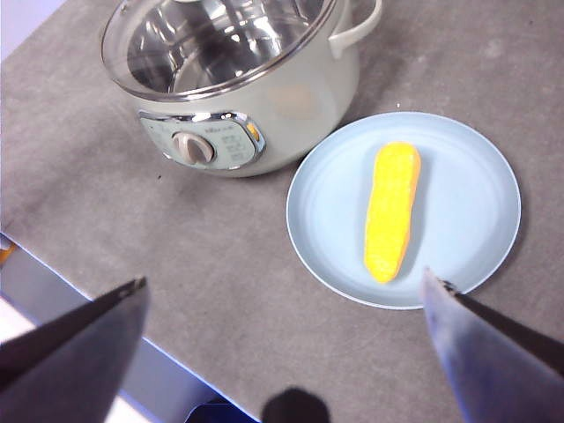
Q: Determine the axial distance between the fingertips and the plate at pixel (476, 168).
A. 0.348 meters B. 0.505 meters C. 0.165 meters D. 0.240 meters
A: D
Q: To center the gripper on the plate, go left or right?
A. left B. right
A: B
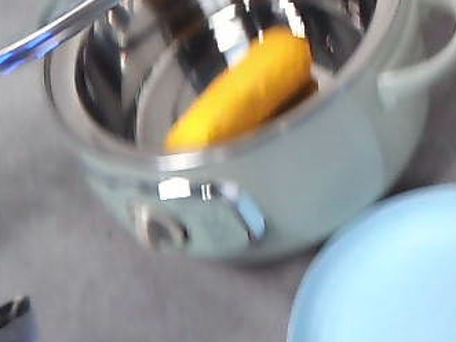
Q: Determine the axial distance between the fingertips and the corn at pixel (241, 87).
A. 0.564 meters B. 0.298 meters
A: B
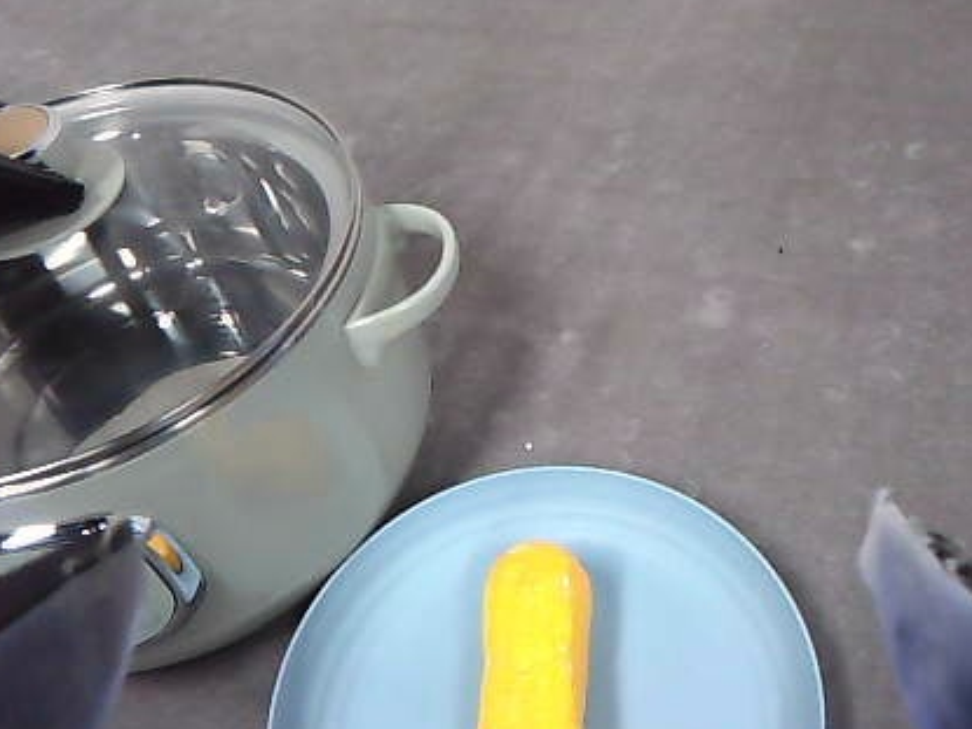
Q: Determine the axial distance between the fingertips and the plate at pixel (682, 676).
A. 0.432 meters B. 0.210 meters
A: B
